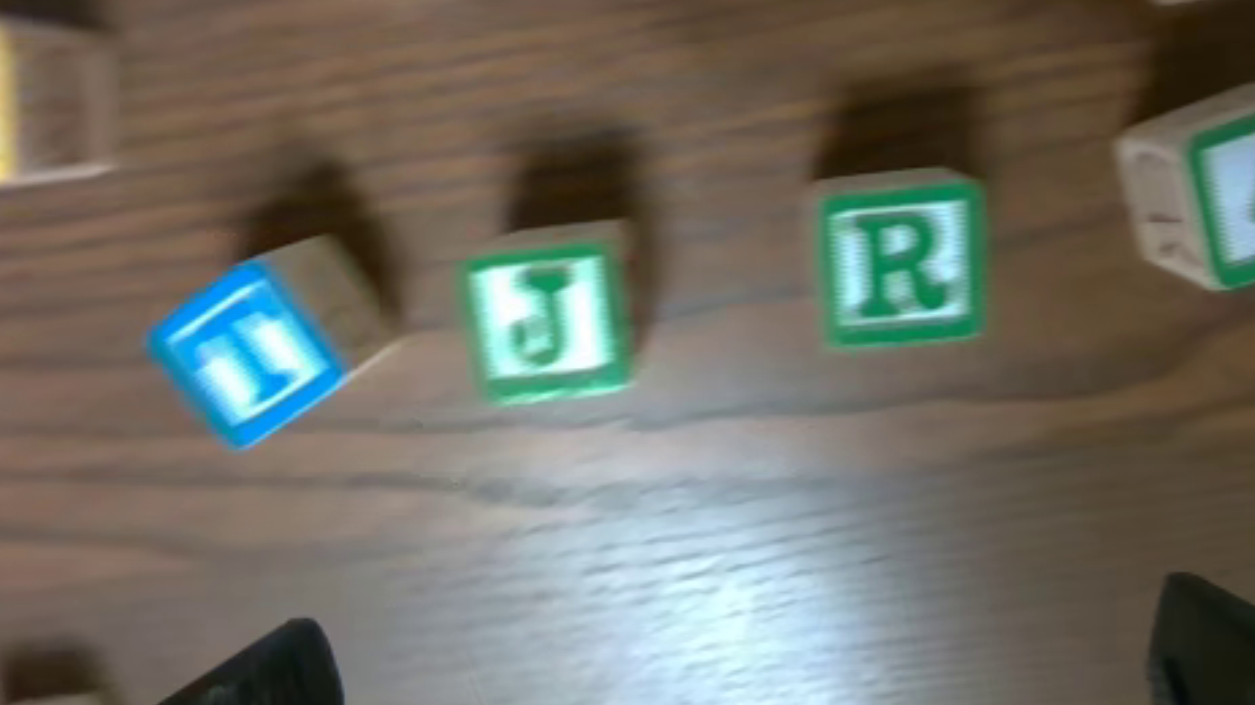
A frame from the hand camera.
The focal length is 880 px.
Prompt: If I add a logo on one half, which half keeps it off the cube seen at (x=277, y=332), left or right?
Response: right

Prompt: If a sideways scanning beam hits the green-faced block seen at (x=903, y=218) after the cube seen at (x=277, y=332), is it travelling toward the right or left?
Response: right

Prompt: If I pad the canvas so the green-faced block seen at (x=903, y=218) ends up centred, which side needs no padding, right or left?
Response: left

